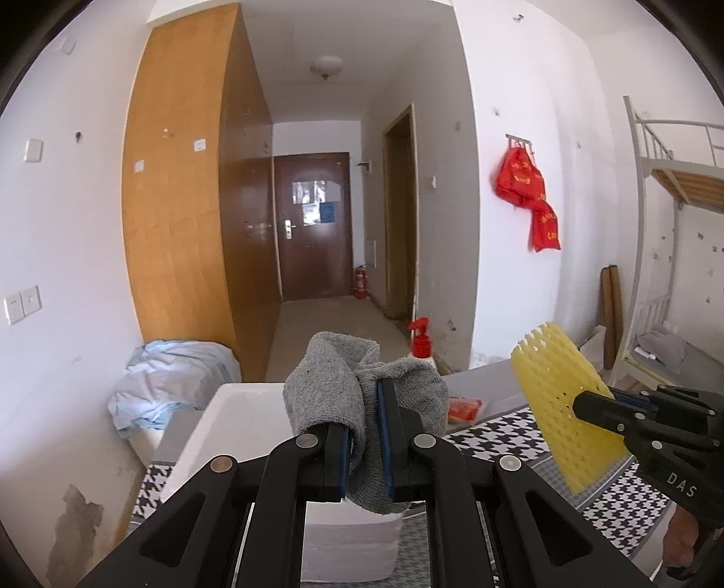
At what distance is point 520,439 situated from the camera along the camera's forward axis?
376 mm

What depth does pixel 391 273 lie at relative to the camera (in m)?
2.882

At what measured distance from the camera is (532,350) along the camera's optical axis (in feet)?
0.524

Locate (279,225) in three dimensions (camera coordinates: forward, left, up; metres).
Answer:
(3.486, 1.142, 1.206)

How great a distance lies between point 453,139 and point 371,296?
8.304 feet

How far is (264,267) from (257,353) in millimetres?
963

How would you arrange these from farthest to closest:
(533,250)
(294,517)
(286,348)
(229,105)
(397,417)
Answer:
(286,348) → (533,250) → (229,105) → (397,417) → (294,517)

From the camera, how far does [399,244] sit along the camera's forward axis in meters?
2.778

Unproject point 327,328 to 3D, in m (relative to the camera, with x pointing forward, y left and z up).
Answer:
(2.862, 0.379, -0.137)

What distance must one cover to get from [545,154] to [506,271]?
820 mm

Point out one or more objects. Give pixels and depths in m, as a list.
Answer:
- red-capped spray bottle [420,339]: 0.369 m
- white foam box [240,407]: 0.272 m
- sleeve [557,398]: 0.140 m
- crumpled grey cloth [333,389]: 0.104 m

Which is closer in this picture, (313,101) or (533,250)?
(533,250)

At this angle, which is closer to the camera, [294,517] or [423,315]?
[294,517]

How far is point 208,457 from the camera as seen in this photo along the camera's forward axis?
193 millimetres

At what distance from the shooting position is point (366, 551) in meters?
0.155

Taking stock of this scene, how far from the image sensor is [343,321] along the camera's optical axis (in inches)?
119.73

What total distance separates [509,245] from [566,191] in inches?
26.72

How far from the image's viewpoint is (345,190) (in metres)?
3.531
